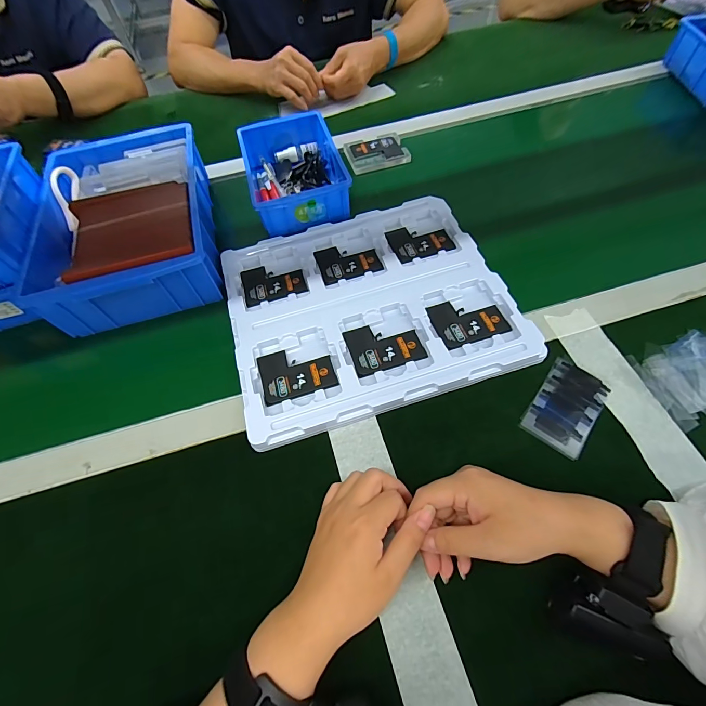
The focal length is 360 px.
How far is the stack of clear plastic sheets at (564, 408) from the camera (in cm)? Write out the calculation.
Edges: (588, 373), (546, 444)
True size: about 8.4 cm
Apparent size = sqrt((588 - 546)^2 + (444 - 373)^2) = 82 px
Depth = focal length * true size / apparent size = 360 * 8.4 / 82 = 36.9 cm
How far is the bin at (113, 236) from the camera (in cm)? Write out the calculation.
Edges: (119, 135), (117, 329)
True size: about 26.8 cm
Apparent size = sqrt((119 - 117)^2 + (329 - 135)^2) = 194 px
Depth = focal length * true size / apparent size = 360 * 26.8 / 194 = 49.7 cm
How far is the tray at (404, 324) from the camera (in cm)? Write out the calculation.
Edges: (246, 433), (544, 338)
True size: about 37.7 cm
Apparent size = sqrt((544 - 246)^2 + (433 - 338)^2) = 313 px
Depth = focal length * true size / apparent size = 360 * 37.7 / 313 = 43.4 cm
